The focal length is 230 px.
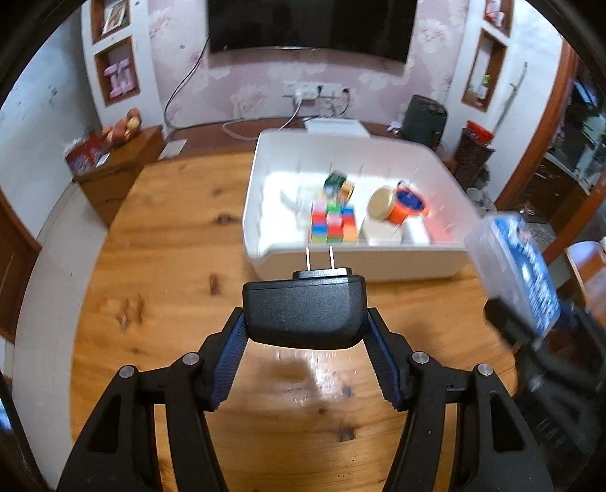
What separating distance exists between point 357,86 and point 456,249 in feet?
4.208

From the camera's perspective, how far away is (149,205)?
34.4cm

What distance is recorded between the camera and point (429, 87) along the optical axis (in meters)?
1.030

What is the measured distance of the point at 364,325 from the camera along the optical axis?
0.097 metres

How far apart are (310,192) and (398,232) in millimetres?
133

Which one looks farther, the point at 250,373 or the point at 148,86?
the point at 148,86

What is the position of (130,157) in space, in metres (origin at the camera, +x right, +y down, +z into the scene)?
(-0.792, -0.440, 0.779)

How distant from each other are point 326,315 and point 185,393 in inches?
2.50

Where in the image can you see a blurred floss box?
(523,265)

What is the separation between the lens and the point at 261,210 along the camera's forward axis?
1.094 ft

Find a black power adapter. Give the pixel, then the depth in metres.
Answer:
[305, 310], 0.097 metres

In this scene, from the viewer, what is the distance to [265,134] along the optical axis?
333mm

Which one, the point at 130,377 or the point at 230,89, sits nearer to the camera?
the point at 130,377

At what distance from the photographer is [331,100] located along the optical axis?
1137mm

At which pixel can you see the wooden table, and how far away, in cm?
(159, 235), 30.8 cm

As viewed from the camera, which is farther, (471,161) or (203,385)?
(471,161)

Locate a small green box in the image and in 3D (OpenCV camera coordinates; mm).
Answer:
[335,182], at (48, -109, 342)

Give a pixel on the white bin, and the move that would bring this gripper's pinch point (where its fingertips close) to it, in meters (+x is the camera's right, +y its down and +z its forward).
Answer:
(273,261), offset (-0.030, -0.027, 0.093)

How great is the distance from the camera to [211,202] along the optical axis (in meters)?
0.354

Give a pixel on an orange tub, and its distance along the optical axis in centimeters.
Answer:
[405, 206], 32.5 centimeters

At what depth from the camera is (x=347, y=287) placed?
0.099m

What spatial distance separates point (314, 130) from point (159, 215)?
93.8cm

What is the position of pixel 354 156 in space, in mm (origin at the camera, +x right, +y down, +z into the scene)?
(89, -171, 381)
